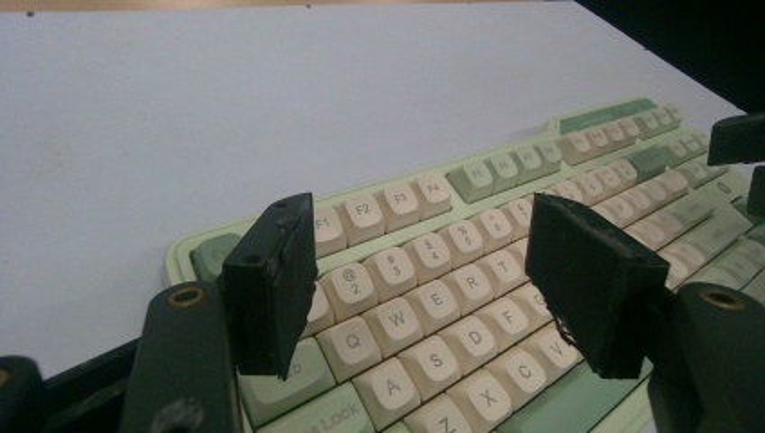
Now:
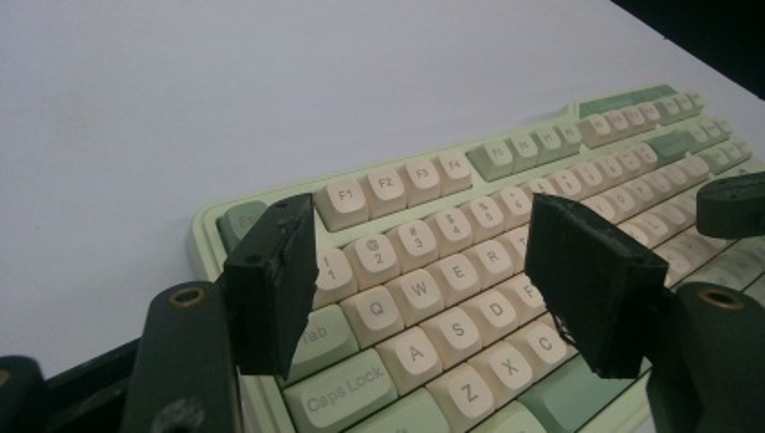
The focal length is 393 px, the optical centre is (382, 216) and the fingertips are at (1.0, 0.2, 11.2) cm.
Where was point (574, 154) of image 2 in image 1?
[555, 172]
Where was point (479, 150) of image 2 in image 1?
[458, 172]
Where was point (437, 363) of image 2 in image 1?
[414, 396]
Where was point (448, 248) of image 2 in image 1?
[426, 274]
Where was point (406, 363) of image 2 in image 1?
[383, 398]
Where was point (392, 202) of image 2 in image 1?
[370, 229]
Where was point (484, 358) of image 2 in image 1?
[463, 388]
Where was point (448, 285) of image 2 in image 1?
[426, 314]
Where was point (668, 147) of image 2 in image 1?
[647, 162]
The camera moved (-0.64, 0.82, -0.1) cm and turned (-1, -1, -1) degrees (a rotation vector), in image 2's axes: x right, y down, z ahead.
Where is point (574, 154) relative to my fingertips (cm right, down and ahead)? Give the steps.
In image 1: (555, 172)
Lens distortion: small
With the camera's turn undone = (555, 172) rotated by (1, 1, 1) degrees = (564, 168)
Disparity in y = 168 − 154 = 14 px
Pixels from centre = 168 − 216 = -48 px
Depth = (focal length × move down − pixels from centre × move ahead) ÷ disparity = (393 × 0.82 − (-48) × (-0.1)) ÷ 14 = (322.26 − 4.8) ÷ 14 = 317.46 ÷ 14 = 22.7 cm
Right of the camera = (x − centre x) × depth ÷ focal length = (574 − 382) × 22.7 ÷ 393 = 11.1 cm
Down from the camera = (y − centre y) × depth ÷ focal length = (154 − 216) × 22.7 ÷ 393 = -3.6 cm
Offset = (right, down, depth) − fingertips = (11.1, -3.6, 22.7) − (1.0, 0.2, 11.2) = (10.1, -3.8, 11.5) cm
Would closing now pinch that exact spot? no
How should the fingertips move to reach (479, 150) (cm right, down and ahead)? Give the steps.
In image 1: (458, 172)
Lens distortion: small
With the camera's turn undone = (458, 172) rotated by (1, 1, 1) degrees = (466, 166)
Disparity in y = 166 − 150 = 16 px
Pixels from centre = 166 − 216 = -50 px
Depth = (focal length × move down − pixels from centre × move ahead) ÷ disparity = (393 × 0.82 − (-50) × (-0.1)) ÷ 16 = (322.26 − 5) ÷ 16 = 317.26 ÷ 16 = 19.8 cm
Right of the camera = (x − centre x) × depth ÷ focal length = (479 − 382) × 19.8 ÷ 393 = 4.9 cm
Down from the camera = (y − centre y) × depth ÷ focal length = (150 − 216) × 19.8 ÷ 393 = -3.3 cm
Offset = (right, down, depth) − fingertips = (4.9, -3.3, 19.8) − (1.0, 0.2, 11.2) = (3.9, -3.5, 8.6) cm
Would closing now pinch that exact spot? no
